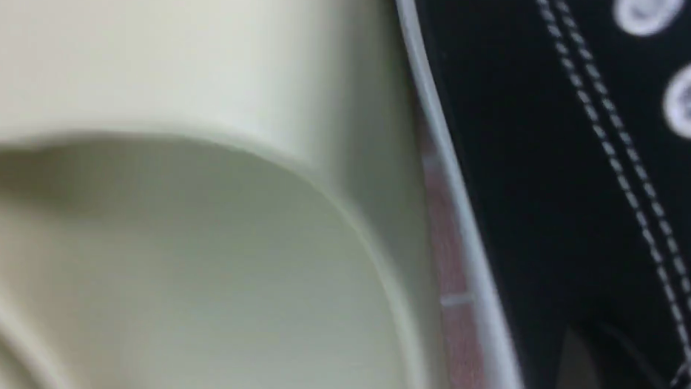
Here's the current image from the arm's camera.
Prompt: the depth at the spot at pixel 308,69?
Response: around 129 mm

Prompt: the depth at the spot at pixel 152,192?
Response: around 180 mm

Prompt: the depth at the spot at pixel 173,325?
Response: around 181 mm

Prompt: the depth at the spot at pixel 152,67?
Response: around 116 mm

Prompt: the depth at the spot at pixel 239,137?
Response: around 119 mm

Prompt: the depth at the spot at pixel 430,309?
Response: around 170 mm

